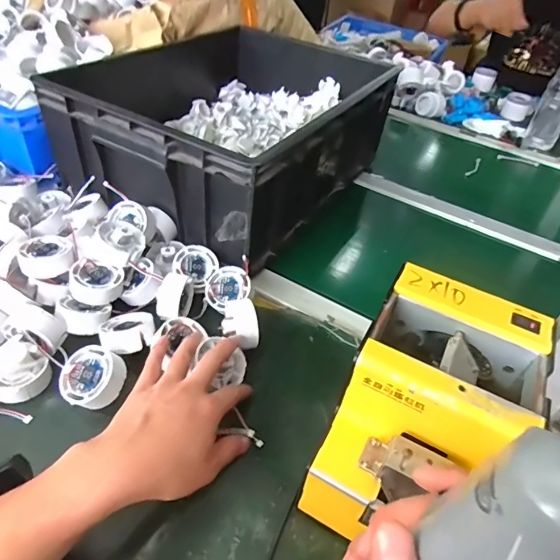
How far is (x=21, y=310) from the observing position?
1.391 ft

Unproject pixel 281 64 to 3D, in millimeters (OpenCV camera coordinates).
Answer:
(3, -416, 838)

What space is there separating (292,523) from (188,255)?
1.025 feet

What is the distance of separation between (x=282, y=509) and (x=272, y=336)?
186mm

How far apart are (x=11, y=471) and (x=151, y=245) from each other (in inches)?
11.95

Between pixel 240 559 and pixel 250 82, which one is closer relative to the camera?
pixel 240 559

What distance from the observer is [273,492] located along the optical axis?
1.208ft

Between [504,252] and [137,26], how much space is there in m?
0.93

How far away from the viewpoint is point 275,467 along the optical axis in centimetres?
38.3

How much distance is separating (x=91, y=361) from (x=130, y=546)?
16.0 cm

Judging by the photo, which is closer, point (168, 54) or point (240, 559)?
point (240, 559)

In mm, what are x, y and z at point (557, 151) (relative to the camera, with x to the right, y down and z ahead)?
(622, -289, 974)

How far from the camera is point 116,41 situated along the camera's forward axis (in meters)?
0.73

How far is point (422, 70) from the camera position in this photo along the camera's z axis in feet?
3.55

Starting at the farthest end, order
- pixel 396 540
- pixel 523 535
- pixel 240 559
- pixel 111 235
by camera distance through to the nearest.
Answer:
pixel 111 235
pixel 240 559
pixel 396 540
pixel 523 535

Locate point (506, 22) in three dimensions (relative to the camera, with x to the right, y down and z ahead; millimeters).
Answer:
(583, -662, 1116)

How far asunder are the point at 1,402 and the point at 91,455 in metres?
0.18

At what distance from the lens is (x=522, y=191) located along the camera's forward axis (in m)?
1.00

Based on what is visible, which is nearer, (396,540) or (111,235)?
(396,540)

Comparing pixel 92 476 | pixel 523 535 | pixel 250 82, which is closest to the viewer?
pixel 523 535

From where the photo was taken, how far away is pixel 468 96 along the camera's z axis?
43.84 inches

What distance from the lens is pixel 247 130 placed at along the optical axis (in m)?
0.72

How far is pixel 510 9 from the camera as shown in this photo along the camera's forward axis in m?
1.10
